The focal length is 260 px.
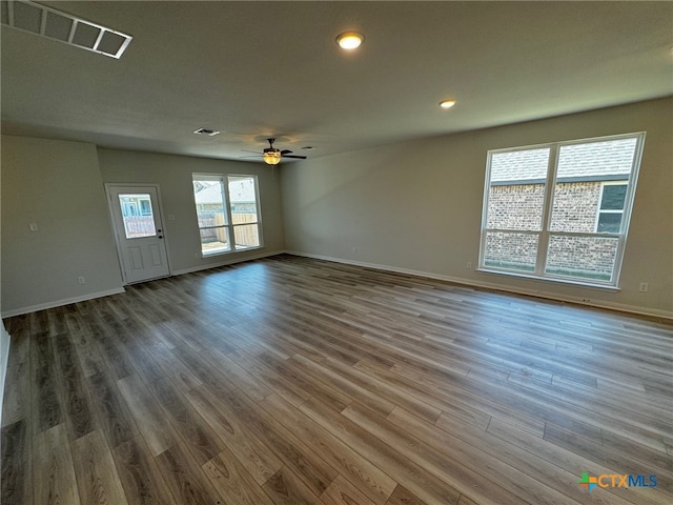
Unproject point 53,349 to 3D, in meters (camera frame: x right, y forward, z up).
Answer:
(-3.20, 2.92, -1.10)

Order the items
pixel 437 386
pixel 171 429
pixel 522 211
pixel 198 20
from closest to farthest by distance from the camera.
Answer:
1. pixel 198 20
2. pixel 171 429
3. pixel 437 386
4. pixel 522 211

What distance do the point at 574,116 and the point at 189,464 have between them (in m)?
5.58

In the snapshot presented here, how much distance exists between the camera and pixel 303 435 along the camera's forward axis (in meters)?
1.77

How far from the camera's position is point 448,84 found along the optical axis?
250cm

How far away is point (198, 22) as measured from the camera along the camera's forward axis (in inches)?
61.1

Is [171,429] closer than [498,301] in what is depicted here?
Yes

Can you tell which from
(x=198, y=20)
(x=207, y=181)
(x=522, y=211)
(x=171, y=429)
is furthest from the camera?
(x=207, y=181)

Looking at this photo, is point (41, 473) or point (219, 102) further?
point (219, 102)

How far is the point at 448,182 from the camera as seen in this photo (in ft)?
15.6

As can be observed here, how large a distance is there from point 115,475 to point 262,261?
5.72 meters

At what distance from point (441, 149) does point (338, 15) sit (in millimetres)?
3761

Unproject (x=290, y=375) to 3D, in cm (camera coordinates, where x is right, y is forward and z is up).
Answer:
(-42, 239, -114)

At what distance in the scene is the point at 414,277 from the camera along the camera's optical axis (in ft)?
17.3

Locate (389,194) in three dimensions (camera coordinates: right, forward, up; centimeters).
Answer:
(113, 552, 125)

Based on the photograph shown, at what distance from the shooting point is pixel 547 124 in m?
3.74

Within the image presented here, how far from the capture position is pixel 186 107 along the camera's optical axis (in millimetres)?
2908

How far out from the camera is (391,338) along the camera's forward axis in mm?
2975

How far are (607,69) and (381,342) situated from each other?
3.28 metres

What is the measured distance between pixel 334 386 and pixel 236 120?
11.1ft

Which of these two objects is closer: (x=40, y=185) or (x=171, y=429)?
(x=171, y=429)

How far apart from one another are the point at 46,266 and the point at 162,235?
1.86m

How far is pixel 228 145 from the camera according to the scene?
490 cm
